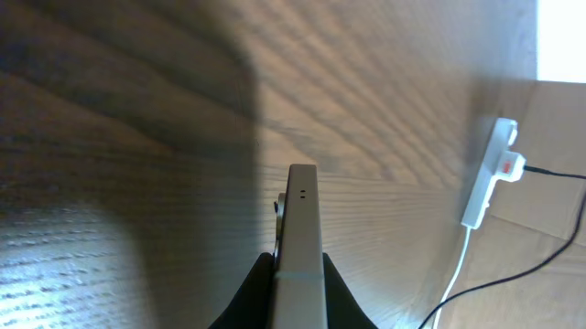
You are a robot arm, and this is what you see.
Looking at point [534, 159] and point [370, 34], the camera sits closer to point [370, 34].
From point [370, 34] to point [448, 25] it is 12.3 centimeters.
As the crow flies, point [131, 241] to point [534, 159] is 101.9 centimeters.
